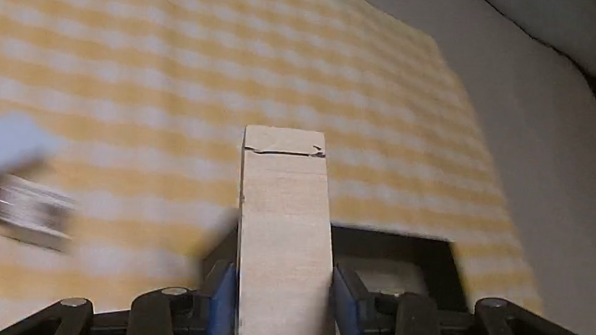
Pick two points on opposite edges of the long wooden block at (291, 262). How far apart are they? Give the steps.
Physical span ≈ 2.9 cm
Edges: (238, 262), (332, 262)
Span in pixels = 332 - 238 = 94 px
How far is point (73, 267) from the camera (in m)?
0.253
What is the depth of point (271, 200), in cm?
14.8
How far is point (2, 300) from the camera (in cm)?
21.4
